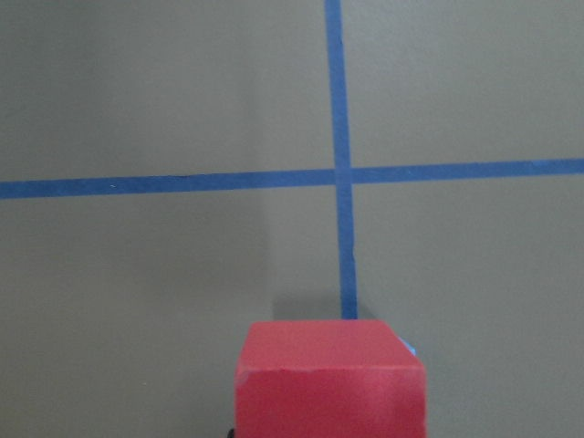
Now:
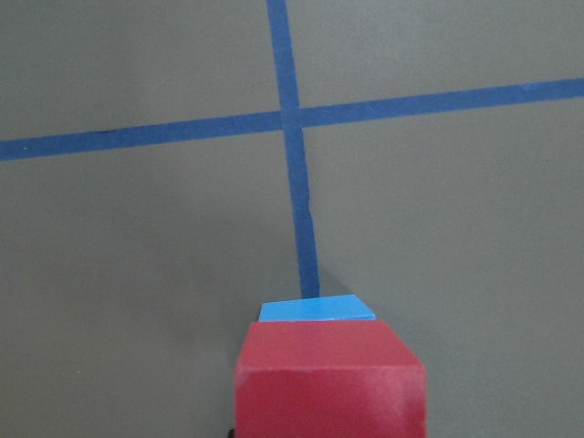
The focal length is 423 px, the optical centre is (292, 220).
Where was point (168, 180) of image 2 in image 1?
[235, 221]
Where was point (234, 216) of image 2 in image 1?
[289, 256]
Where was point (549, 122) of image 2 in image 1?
[554, 193]
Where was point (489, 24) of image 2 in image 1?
[509, 109]
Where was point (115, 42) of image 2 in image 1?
[198, 100]
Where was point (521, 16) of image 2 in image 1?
[535, 105]
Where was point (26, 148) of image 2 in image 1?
[113, 185]
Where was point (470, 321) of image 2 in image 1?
[481, 356]
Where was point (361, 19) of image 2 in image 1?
[406, 97]
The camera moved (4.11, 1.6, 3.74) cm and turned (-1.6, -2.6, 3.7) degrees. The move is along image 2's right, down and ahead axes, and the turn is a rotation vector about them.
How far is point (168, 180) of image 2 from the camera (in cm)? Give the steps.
Same point in image 1: (235, 221)
Lens distortion: small
Without the rotation = (235, 221) rotated by (1.6, 2.6, -3.7) degrees = (254, 212)
Disparity in x = 254 - 168 = 86 px
Pixels from centre = 254 - 292 = -38 px
Depth = (focal length * move right - pixels from centre * move ahead) / disparity = (423 * 4.11 - (-38) * 3.74) / 86 = (1738.53 - (-142.12)) / 86 = 1880.65 / 86 = 21.9 cm
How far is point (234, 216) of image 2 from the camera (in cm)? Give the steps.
Same point in image 1: (289, 256)
Lens distortion: small
Without the rotation = (289, 256) rotated by (1.6, 2.6, -3.7) degrees = (310, 244)
Disparity in x = 310 - 234 = 76 px
Pixels from centre = 310 - 292 = 18 px
Depth = (focal length * move right - pixels from centre * move ahead) / disparity = (423 * 4.11 - 18 * 3.74) / 76 = (1738.53 - 67.32) / 76 = 1671.21 / 76 = 22.0 cm
